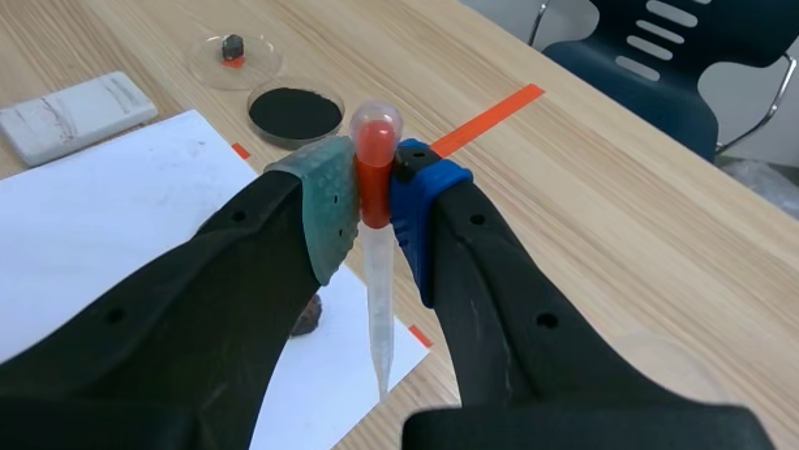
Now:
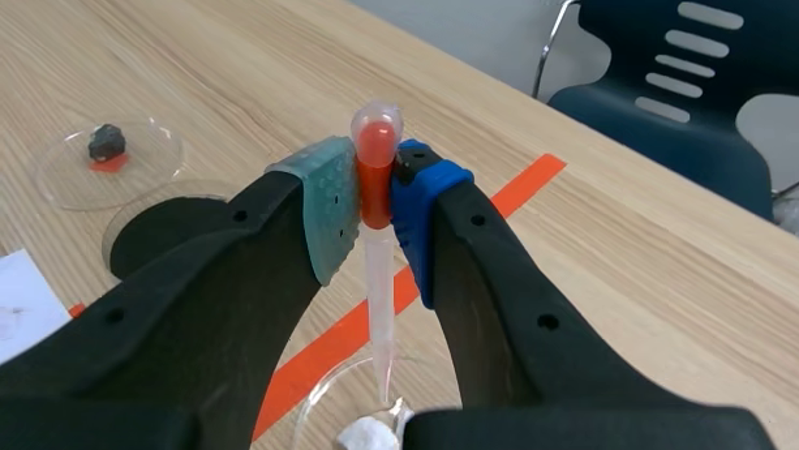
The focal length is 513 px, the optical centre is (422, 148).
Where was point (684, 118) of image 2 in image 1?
[655, 77]
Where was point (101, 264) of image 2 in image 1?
[243, 122]
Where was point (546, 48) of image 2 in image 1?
[544, 6]
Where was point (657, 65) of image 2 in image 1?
[637, 29]
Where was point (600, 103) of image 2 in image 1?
[585, 57]
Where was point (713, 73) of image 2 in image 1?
[683, 40]
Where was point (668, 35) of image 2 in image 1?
[648, 4]
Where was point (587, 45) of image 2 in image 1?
[579, 6]
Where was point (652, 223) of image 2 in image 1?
[597, 134]
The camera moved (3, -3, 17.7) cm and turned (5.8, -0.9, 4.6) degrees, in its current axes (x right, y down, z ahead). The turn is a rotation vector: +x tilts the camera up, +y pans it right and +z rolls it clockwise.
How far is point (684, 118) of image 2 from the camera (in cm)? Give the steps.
Same point in image 1: (655, 77)
Lens distortion: small
With the camera's turn undone = (655, 77) rotated by (-5.8, 0.9, -4.6) degrees = (658, 110)
Disparity in x = 658 − 684 = -26 px
Pixels from centre = 658 − 422 = 236 px
Depth = (focal length × move right − pixels from centre × move ahead) / disparity = (513 × 3 − 236 × 17.7) / (-26) = (1539 − 4177.2) / (-26) = -2638.2 / (-26) = 101.5 cm
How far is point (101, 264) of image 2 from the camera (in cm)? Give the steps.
Same point in image 1: (243, 122)
Lens distortion: small
With the camera's turn undone = (243, 122) rotated by (-5.8, 0.9, -4.6) degrees = (252, 188)
Disparity in x = 252 − 101 = 151 px
Pixels from centre = 252 − 422 = -170 px
Depth = (focal length × move right − pixels from centre × move ahead) / disparity = (513 × 3 − (-170) × 17.7) / 151 = (1539 − (-3009)) / 151 = 4548 / 151 = 30.1 cm
